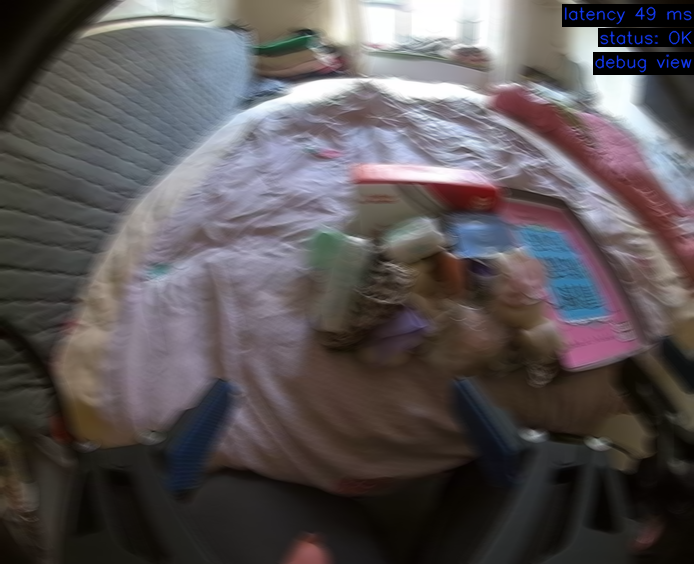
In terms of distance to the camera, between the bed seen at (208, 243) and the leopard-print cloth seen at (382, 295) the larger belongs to the bed.
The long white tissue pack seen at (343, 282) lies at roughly 20.4 centimeters from the camera.
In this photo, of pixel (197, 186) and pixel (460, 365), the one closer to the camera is pixel (460, 365).
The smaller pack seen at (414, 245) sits 21.5 centimeters from the camera.
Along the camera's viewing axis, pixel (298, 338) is 22.8 centimeters out.
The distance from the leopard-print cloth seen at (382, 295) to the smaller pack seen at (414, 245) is 5.6 centimeters.
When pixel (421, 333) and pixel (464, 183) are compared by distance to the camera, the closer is pixel (421, 333).
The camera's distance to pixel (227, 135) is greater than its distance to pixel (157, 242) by 29.4 centimeters.
